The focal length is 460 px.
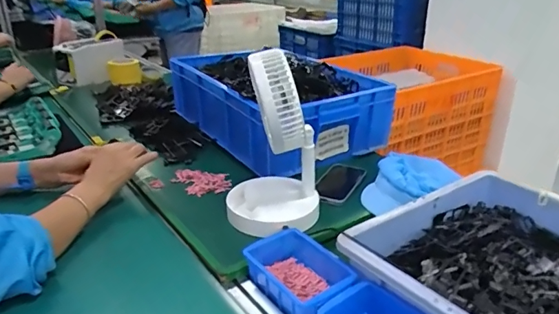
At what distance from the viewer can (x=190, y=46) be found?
2312mm

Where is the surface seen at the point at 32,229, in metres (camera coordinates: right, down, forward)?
(-0.339, 0.100, 0.630)

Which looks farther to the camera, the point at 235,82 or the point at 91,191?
the point at 235,82

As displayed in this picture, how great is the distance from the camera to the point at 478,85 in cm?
138.0

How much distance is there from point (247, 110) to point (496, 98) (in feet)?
3.21

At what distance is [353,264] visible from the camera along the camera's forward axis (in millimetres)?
622

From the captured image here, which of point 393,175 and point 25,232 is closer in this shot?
point 25,232

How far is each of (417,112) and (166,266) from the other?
861 mm

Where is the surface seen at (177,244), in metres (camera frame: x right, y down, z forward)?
(-0.170, 0.147, 0.768)

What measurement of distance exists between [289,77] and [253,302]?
1.029ft

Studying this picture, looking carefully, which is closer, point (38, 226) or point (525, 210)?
point (38, 226)

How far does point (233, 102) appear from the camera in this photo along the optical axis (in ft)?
3.01

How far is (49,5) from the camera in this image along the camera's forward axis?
2005 mm

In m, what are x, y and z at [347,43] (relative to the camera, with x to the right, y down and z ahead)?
(0.283, -0.468, 1.896)

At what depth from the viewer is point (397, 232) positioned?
68.2 centimetres

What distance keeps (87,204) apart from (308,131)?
0.39m

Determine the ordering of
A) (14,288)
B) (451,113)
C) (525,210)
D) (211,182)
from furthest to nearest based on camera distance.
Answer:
(451,113), (211,182), (525,210), (14,288)

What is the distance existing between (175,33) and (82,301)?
5.569ft

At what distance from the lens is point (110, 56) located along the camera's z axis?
4.838 feet

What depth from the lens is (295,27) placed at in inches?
80.39

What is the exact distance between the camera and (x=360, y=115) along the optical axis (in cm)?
92.1

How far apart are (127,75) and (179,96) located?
0.46 m

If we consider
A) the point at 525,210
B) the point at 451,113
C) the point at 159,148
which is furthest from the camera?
the point at 451,113
